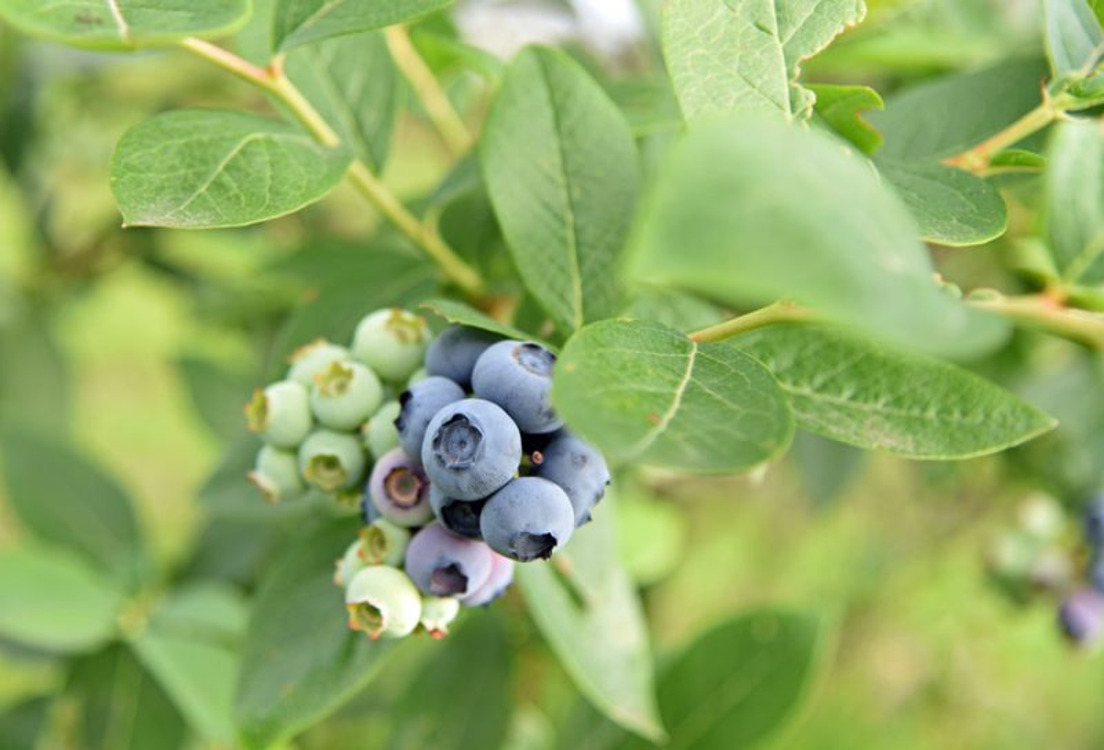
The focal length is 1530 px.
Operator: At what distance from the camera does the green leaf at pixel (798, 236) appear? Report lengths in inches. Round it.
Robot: Looks like 7 inches.
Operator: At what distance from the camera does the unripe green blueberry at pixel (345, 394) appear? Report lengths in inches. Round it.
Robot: Looks like 10 inches.
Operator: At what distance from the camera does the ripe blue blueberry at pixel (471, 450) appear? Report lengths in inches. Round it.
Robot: Looks like 9 inches.
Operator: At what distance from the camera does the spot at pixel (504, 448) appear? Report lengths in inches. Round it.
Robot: Looks like 9 inches.
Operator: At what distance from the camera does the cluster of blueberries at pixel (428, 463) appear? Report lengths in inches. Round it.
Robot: Looks like 9 inches.
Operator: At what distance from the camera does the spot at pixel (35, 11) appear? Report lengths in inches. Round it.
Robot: Looks like 9 inches.
